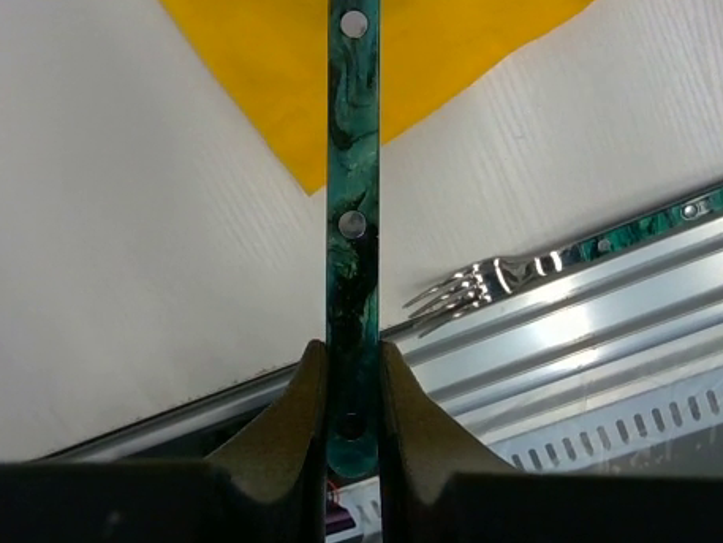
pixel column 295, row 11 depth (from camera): 30.6 cm
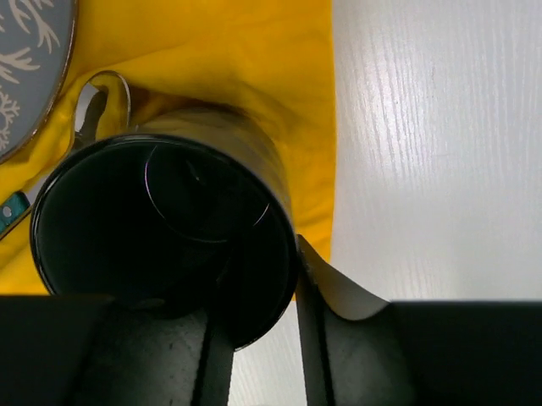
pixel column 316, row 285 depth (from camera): 8.9 cm
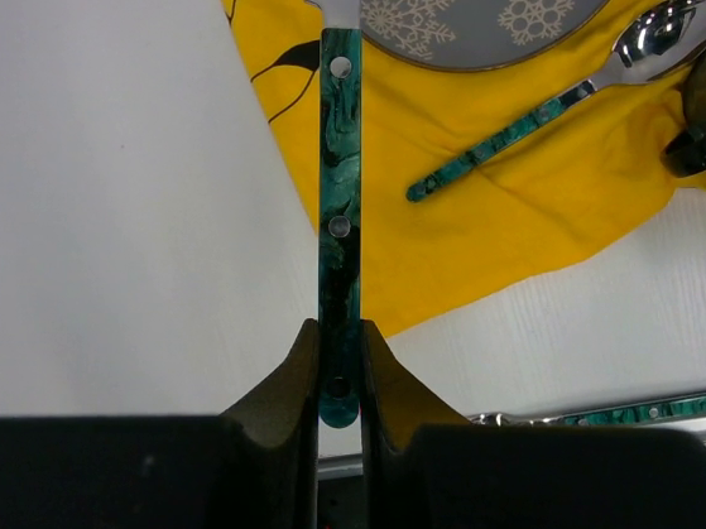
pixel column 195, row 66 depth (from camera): 37.5 cm
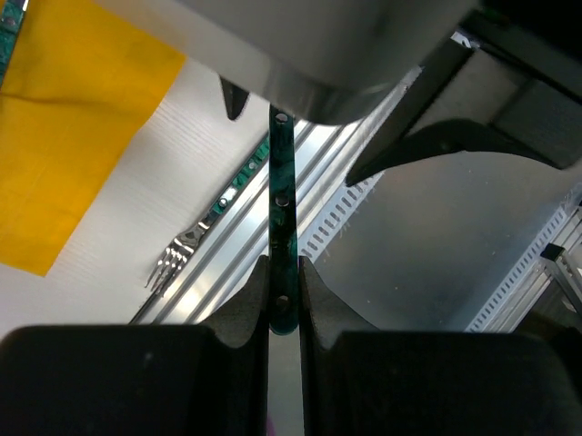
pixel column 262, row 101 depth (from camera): 35.0 cm
